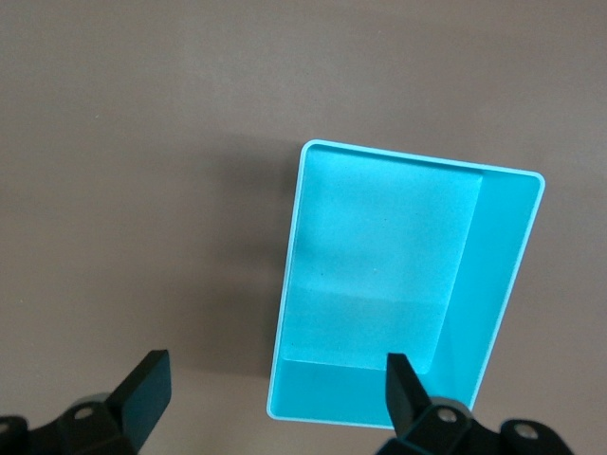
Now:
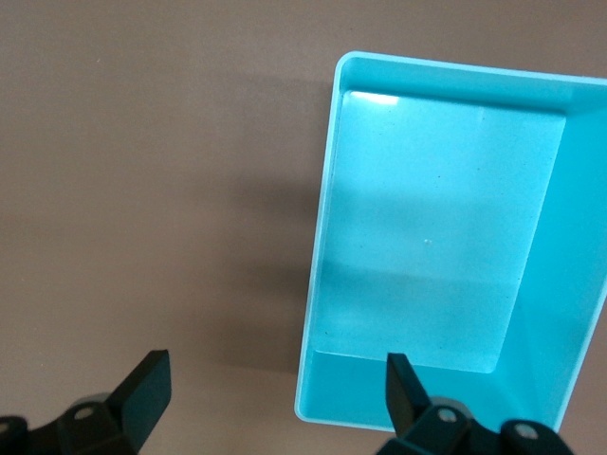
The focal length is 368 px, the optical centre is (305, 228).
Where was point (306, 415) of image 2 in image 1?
[276, 414]
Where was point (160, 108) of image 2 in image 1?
[153, 159]
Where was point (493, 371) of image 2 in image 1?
[428, 372]
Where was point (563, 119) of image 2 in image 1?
[481, 178]
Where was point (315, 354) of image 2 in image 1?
[283, 362]
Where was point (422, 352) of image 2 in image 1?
[371, 358]
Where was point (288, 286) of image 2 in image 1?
[261, 306]
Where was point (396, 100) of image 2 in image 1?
[351, 159]
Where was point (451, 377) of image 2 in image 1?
hidden
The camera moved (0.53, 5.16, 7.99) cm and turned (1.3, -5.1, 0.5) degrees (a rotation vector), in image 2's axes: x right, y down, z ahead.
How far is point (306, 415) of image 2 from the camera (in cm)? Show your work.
In image 1: (276, 414)
Lens distortion: small
With the camera's turn undone = (276, 414) rotated by (-1.3, 5.1, -0.5) degrees = (310, 424)
Parallax in y = 424 - 415 = 9 px, too small to triangulate
Estimated depth ≈ 34.1 cm
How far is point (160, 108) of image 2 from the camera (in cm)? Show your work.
In image 1: (153, 159)
Lens distortion: small
With the camera's turn undone = (153, 159) rotated by (-1.3, 5.1, -0.5) degrees = (190, 171)
Parallax in y = 171 - 108 = 63 px
Pixels from centre = 171 - 228 = -57 px
Depth = (focal length * move down - pixels from centre * move ahead) / parallax = (368 * 5.16 - (-57) * 7.99) / 63 = (1898.88 - (-455.43)) / 63 = 2354.31 / 63 = 37.4 cm
